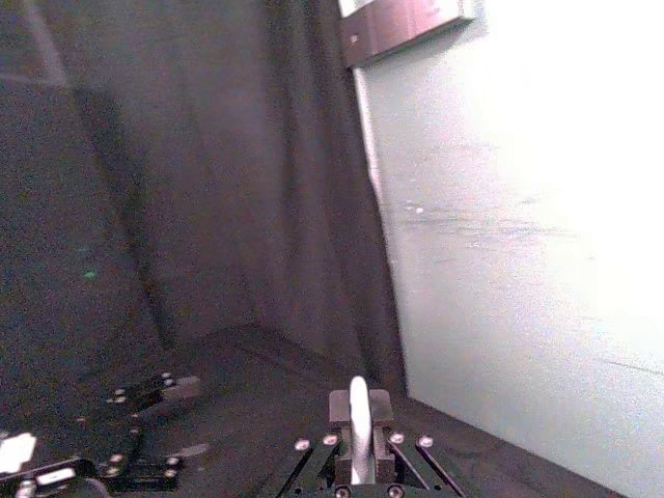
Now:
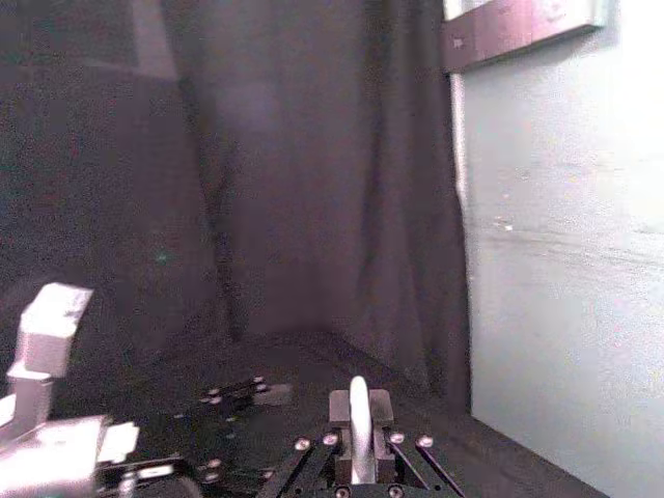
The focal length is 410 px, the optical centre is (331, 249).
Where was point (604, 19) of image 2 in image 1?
[472, 12]
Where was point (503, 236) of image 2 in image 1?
[416, 218]
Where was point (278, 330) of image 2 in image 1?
[210, 332]
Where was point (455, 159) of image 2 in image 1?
[366, 149]
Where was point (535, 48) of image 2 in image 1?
[420, 41]
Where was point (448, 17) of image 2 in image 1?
[344, 14]
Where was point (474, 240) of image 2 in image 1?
[391, 224]
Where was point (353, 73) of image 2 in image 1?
[257, 73]
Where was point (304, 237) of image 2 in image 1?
[226, 237]
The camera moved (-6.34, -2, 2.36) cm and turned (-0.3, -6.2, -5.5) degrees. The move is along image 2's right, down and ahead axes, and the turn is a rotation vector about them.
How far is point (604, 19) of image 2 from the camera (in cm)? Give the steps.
In image 1: (472, 12)
Lens distortion: small
Without the rotation = (472, 12) rotated by (0.3, 6.2, 5.5) degrees = (548, 15)
Shift in x = 548 - 604 = -56 px
Pixels from centre = 548 - 331 = 217 px
Depth = (focal length × move right - pixels from centre × move ahead) / shift = (410 × (-6.34) - 217 × 2.36) / (-56) = (-2599.4 - 512.12) / (-56) = -3111.52 / (-56) = 55.6 cm
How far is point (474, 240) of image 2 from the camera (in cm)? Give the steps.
In image 1: (391, 224)
Lens distortion: small
Without the rotation = (391, 224) rotated by (0.3, 6.2, 5.5) degrees = (439, 229)
Shift in x = 439 - 474 = -35 px
Pixels from centre = 439 - 331 = 108 px
Depth = (focal length × move right - pixels from centre × move ahead) / shift = (410 × (-6.34) - 108 × 2.36) / (-35) = (-2599.4 - 254.88) / (-35) = -2854.28 / (-35) = 81.6 cm
